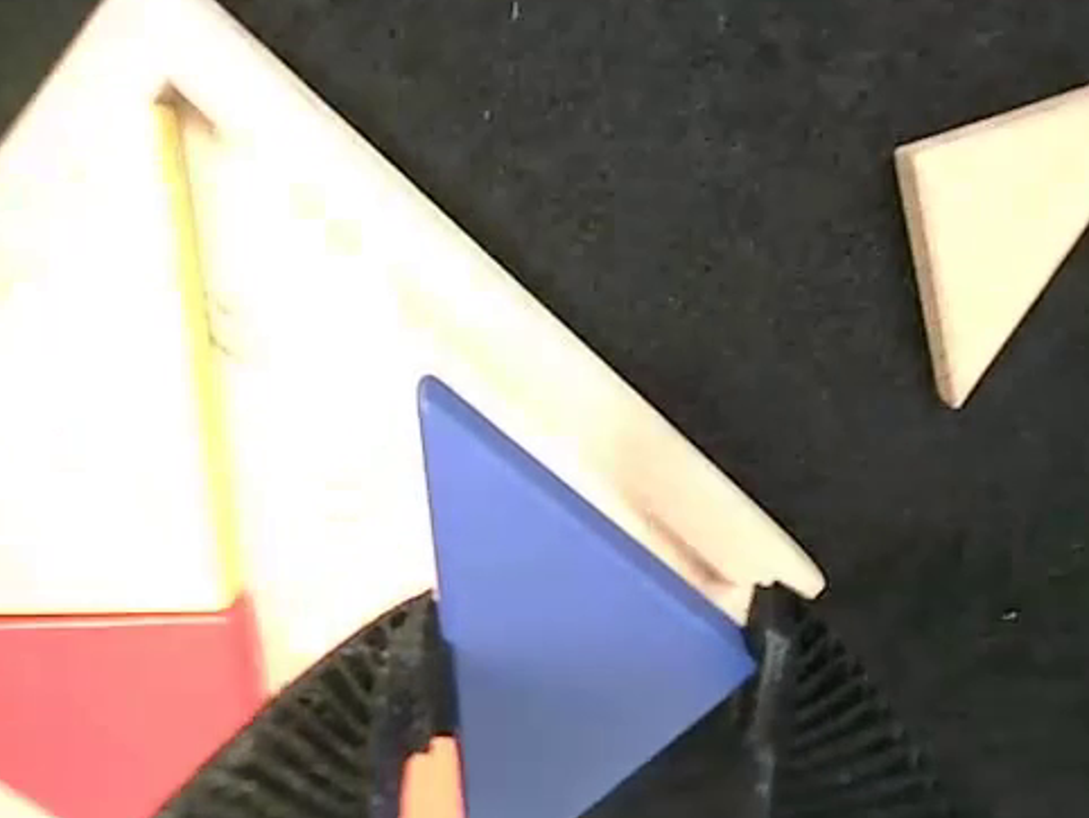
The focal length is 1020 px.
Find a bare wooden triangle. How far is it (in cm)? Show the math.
Location: (1031, 193)
Endpoints: (932, 136), (1079, 239)
Span in the image = √((1079 - 932)² + (239 - 136)²) = 179 px
True span ≈ 2.3 cm
Distance from the camera = focal length · true span / span in the image = 1020 · 2.3 / 179 = 13.1 cm
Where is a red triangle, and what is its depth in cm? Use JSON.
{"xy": [62, 690], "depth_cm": 15.6}
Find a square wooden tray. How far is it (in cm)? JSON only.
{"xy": [358, 220], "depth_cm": 13.4}
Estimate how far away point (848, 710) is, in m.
0.11
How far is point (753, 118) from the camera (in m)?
0.14
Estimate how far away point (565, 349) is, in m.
0.14
